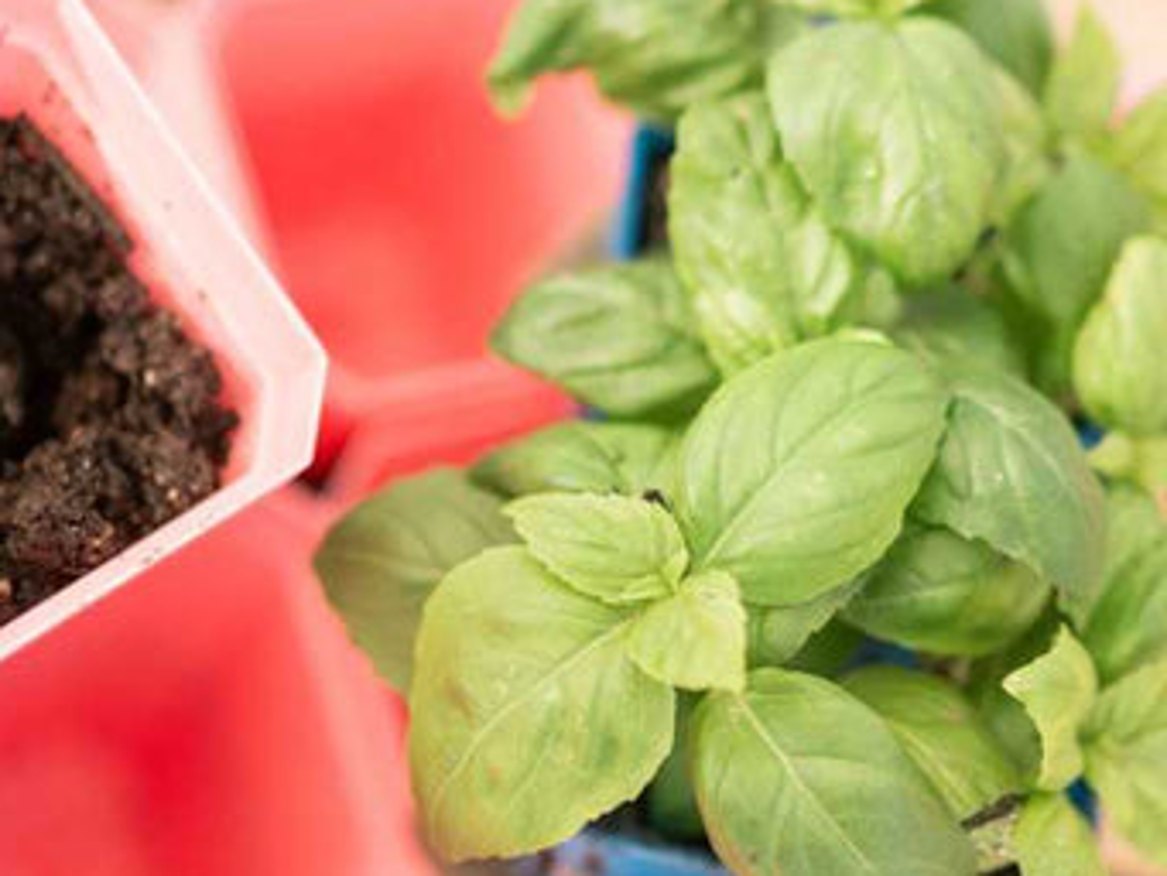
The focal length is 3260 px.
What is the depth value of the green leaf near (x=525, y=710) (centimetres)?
35.7 centimetres.
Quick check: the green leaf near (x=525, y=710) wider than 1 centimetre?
Yes.
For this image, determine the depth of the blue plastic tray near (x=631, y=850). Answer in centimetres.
39.2 centimetres.
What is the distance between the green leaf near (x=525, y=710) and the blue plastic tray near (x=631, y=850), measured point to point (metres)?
0.043 metres.
